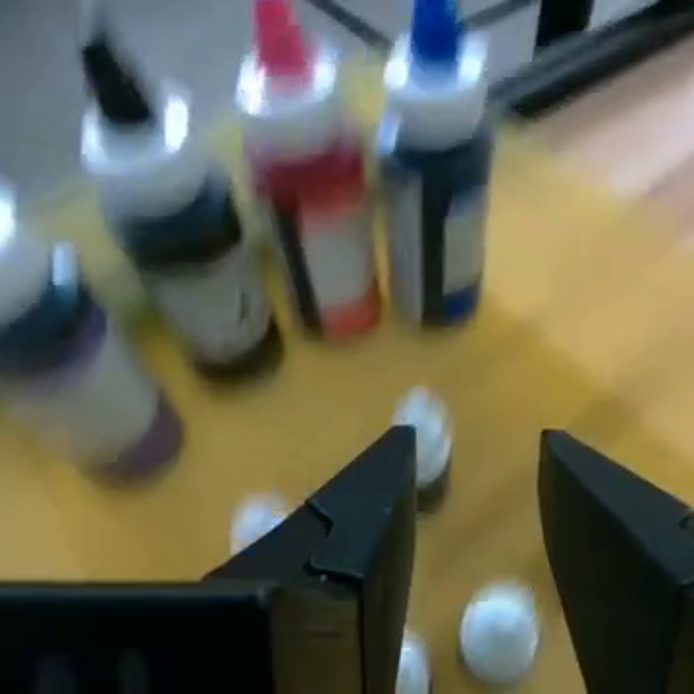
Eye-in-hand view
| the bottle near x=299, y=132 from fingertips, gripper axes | 44 mm to the left, 54 mm up, 73 mm forward. |
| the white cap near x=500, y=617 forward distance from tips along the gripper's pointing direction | 11 mm. |
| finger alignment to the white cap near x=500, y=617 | 5 mm to the right, 45 mm down. |
